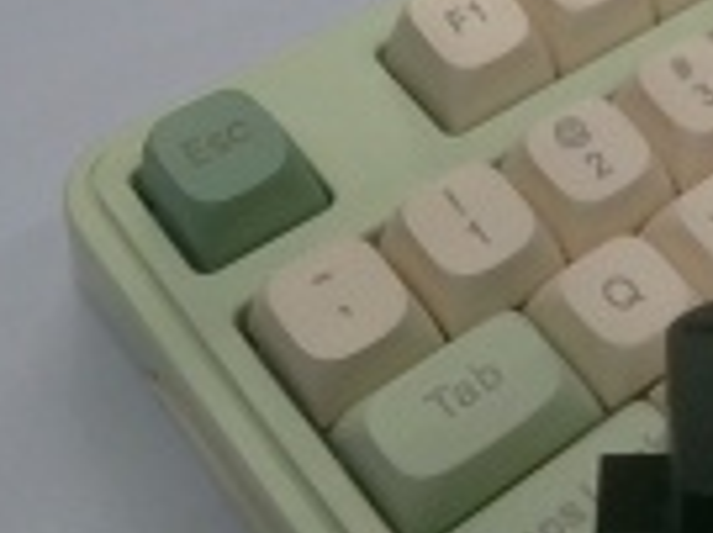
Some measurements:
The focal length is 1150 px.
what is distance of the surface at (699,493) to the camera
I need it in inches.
~2.9 inches
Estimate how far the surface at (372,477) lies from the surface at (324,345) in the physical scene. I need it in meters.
~0.016 meters
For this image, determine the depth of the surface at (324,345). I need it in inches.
~5.4 inches
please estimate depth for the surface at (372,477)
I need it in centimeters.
~13.2 centimeters
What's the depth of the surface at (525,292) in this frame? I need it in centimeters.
~14.3 centimeters
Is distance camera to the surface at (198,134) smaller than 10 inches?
yep
